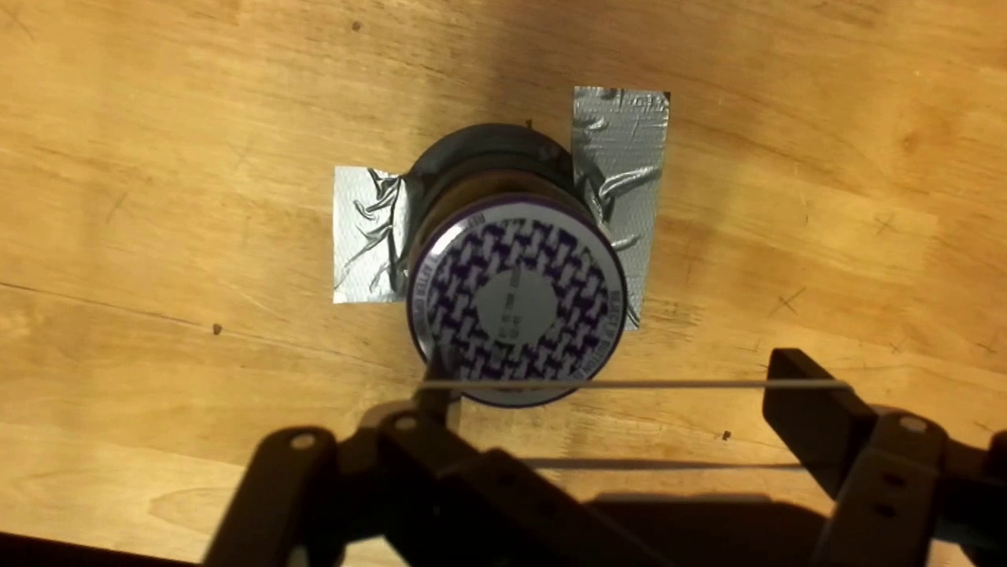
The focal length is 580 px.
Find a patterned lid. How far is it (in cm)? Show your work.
Location: (515, 298)
Endpoints: (410, 287), (625, 287)
Size in the image = 625 - 410 = 215 px
Real size ≈ 6.3 cm
Depth = focal length · real size / size in the image = 580 · 6.3 / 215 = 17.0 cm
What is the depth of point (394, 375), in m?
0.321
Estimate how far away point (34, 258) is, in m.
0.290
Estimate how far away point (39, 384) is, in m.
0.308
